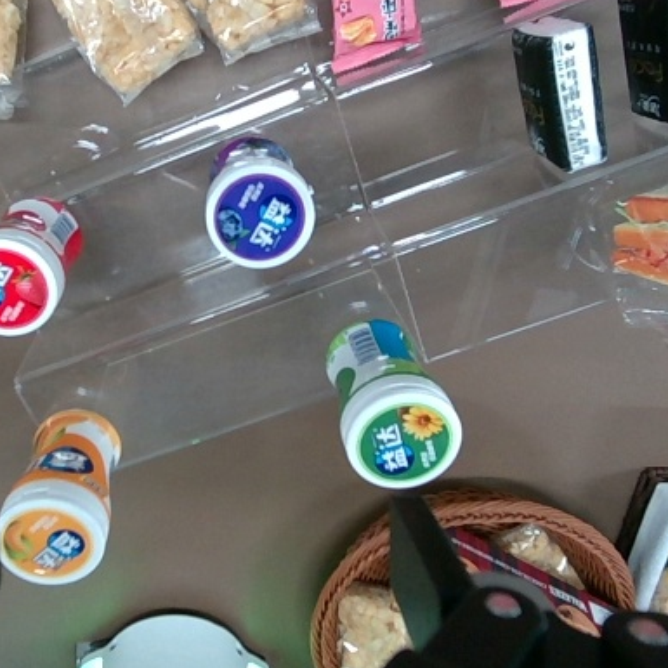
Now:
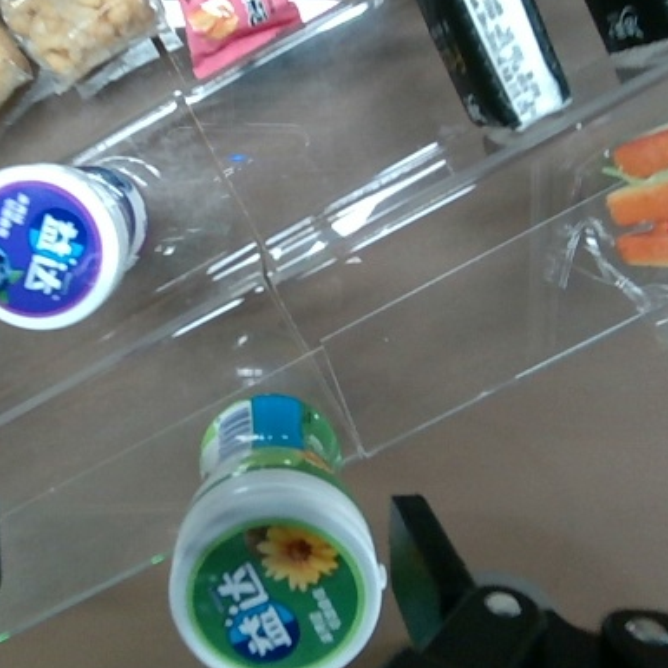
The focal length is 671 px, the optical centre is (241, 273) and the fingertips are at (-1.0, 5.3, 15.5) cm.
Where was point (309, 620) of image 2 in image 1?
[420, 455]
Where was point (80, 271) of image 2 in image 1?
[287, 235]
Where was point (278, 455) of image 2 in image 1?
[406, 365]
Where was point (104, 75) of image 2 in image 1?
[252, 50]
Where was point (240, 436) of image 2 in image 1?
[369, 347]
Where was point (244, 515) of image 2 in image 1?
[398, 400]
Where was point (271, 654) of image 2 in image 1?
[396, 471]
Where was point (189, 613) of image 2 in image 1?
[357, 446]
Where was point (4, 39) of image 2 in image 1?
[186, 12]
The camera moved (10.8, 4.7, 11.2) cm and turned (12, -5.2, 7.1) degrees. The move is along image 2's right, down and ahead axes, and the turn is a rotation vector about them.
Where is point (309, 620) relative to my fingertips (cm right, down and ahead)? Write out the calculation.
Match in image 1: (420, 455)
Lens distortion: small
Without the rotation = (420, 455) rotated by (-12, 5.2, -7.1) degrees = (538, 595)
Shift in x = 538 - 309 = 229 px
Pixels from centre = 538 - 241 = 297 px
Depth = (focal length × move right - pixels from centre × move ahead) / shift = (671 × 10.8 - 297 × 11.2) / 229 = (7246.8 - 3326.4) / 229 = 3920.4 / 229 = 17.1 cm
Right of the camera = (x - centre x) × depth / focal length = (309 - 241) × 17.1 / 671 = 1.7 cm
Down from the camera = (y - centre y) × depth / focal length = (620 - 273) × 17.1 / 671 = 8.8 cm
From the fingertips = (right, down, depth) - fingertips = (1.7, 8.8, 17.1) - (-1.0, 5.3, 15.5) = (2.7, 3.5, 1.6) cm
Between the fingers? no
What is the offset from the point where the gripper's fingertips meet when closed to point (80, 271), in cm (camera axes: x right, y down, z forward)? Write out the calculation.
Match in image 1: (287, 235)
Lens distortion: small
Without the rotation = (287, 235) rotated by (-12, 5.2, -7.1) degrees = (353, 367)
Shift in x = 353 - 80 = 273 px
Pixels from centre = 353 - 241 = 112 px
Depth = (focal length × move right - pixels from centre × move ahead) / shift = (671 × 10.8 - 112 × 11.2) / 273 = (7246.8 - 1254.4) / 273 = 5992.4 / 273 = 22.0 cm
Right of the camera = (x - centre x) × depth / focal length = (80 - 241) × 22.0 / 671 = -5.3 cm
Down from the camera = (y - centre y) × depth / focal length = (271 - 273) × 22.0 / 671 = -0.1 cm
From the fingertips = (right, down, depth) - fingertips = (-5.3, -0.1, 22.0) - (-1.0, 5.3, 15.5) = (-4.3, -5.4, 6.5) cm
Between the fingers? no
